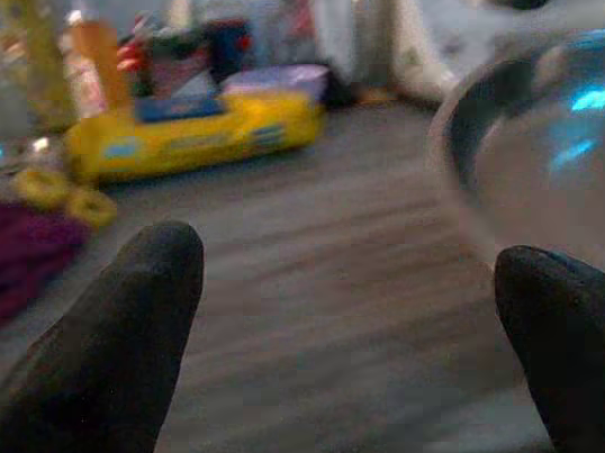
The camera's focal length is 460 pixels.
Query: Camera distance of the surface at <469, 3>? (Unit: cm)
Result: Looks like 54.1 cm.
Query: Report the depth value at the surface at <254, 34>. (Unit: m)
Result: I'd say 0.679 m.
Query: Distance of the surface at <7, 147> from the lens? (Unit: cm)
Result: The surface at <7, 147> sits about 50.5 cm away.
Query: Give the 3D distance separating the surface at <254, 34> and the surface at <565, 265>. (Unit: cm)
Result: Around 67.7 cm, point to point.
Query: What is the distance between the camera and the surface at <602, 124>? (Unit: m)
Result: The camera is 0.191 m from the surface at <602, 124>.
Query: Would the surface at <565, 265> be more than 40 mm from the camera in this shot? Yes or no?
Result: Yes
